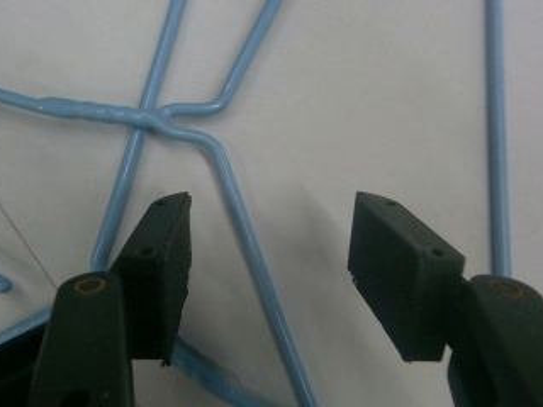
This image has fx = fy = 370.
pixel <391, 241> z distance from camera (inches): 3.1
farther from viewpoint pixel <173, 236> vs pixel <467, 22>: pixel <467, 22>
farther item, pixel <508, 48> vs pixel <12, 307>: pixel <508, 48>
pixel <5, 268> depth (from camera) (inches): 4.2
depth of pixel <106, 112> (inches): 4.4
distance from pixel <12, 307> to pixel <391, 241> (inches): 4.3
